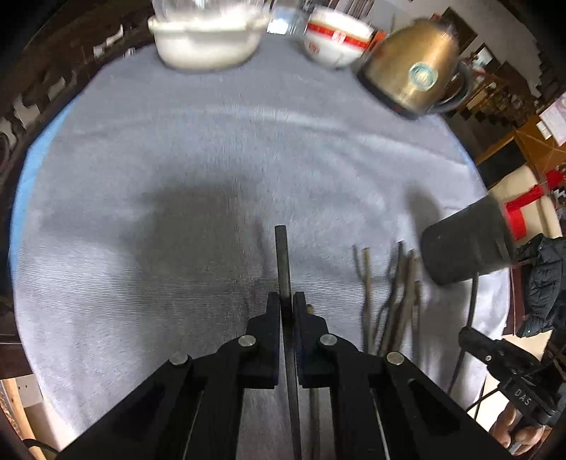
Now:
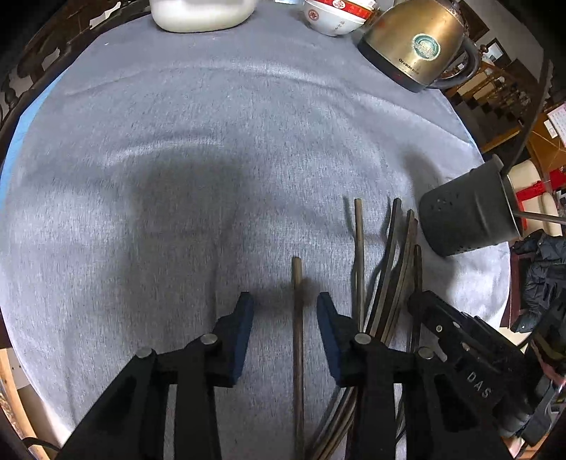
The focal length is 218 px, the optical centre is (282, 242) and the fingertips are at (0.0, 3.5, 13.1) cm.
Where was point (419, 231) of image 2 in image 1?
[420, 267]
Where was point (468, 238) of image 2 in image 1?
[466, 267]
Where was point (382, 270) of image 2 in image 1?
[389, 307]
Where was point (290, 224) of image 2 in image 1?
[309, 277]
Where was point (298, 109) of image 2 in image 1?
[309, 159]
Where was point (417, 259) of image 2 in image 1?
[418, 293]
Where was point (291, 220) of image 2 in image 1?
[310, 274]
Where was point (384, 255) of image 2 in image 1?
[390, 293]
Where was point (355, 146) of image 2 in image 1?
[362, 193]
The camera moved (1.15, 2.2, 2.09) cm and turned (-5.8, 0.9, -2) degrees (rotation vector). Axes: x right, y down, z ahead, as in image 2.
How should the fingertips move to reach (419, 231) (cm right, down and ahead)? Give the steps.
Same point in image 1: (420, 267)
Lens distortion: too large to triangulate
Estimated depth ≈ 18.6 cm
Right of the camera ≈ 13.6 cm
Down from the camera ≈ -1.2 cm
From the fingertips = (right, down, depth) - fingertips = (13.6, -1.2, 18.6) - (0.0, 3.5, 13.1) = (13.6, -4.7, 5.5) cm
If I closed now, would that point be between the fingertips? no
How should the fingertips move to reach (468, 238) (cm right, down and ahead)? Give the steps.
Same point in image 1: (466, 267)
Lens distortion: too large to triangulate
Estimated depth ≈ 14.4 cm
Right of the camera ≈ 16.9 cm
Down from the camera ≈ -0.4 cm
From the fingertips = (right, down, depth) - fingertips = (16.9, -0.4, 14.4) - (0.0, 3.5, 13.1) = (16.9, -3.9, 1.3) cm
If I closed now, would that point be between the fingertips? no
